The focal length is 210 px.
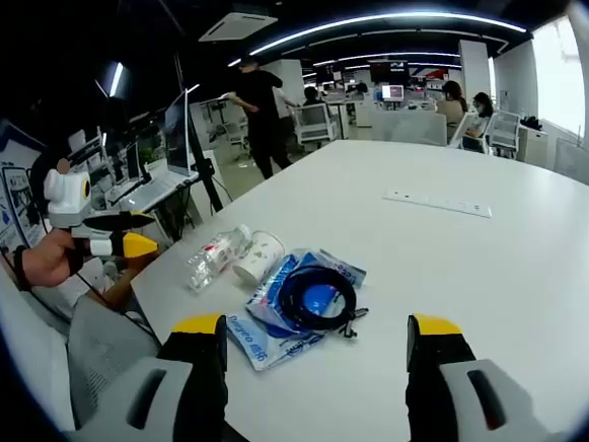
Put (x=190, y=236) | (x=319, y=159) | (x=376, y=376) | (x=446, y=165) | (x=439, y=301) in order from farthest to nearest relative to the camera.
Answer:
(x=319, y=159), (x=446, y=165), (x=190, y=236), (x=439, y=301), (x=376, y=376)

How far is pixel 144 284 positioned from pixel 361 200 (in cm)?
60.0

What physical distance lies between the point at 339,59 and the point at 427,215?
6.062 metres

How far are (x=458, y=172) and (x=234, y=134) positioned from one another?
4701 millimetres

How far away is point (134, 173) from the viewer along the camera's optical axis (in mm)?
1166

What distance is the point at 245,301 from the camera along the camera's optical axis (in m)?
0.337

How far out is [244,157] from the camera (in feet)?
14.835

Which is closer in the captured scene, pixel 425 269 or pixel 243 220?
pixel 425 269

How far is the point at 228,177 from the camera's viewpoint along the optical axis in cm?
360.4

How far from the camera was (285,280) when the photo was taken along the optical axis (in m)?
0.320

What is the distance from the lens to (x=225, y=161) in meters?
4.528

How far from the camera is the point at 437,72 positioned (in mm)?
3515

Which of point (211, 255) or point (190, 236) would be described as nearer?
point (211, 255)

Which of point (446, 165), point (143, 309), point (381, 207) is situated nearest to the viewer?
point (143, 309)

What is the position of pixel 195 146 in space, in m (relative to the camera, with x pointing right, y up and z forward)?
(-0.341, 0.252, 0.644)

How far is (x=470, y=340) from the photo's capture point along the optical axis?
0.576ft

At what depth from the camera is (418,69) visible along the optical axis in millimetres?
3798

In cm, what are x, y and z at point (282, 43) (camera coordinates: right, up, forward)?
(-38.7, 423.2, 379.7)

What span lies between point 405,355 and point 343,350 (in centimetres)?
8.0

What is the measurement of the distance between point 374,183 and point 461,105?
1.637 meters

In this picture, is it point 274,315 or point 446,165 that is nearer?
point 274,315

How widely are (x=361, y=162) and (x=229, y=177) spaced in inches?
125.48

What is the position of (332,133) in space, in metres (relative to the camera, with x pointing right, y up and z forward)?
(0.504, 1.215, 2.758)
